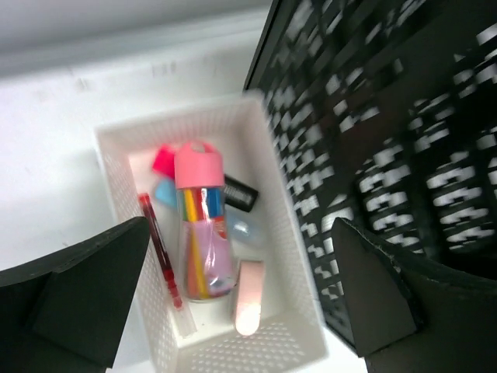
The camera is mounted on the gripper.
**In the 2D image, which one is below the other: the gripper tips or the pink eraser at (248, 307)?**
The pink eraser at (248, 307) appears below the gripper tips in the 2D image.

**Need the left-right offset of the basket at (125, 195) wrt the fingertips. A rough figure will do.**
Just about 10 cm left.

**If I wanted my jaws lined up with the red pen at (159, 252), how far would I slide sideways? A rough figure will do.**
Close to 8 cm left.

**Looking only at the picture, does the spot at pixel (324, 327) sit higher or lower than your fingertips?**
In the picture, the spot at pixel (324, 327) appears lower than the fingertips.

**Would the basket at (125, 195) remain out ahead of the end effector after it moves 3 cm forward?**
Yes

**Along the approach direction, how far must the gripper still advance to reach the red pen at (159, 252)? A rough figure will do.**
I'd say 6 cm.

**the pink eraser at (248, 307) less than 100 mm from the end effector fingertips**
No

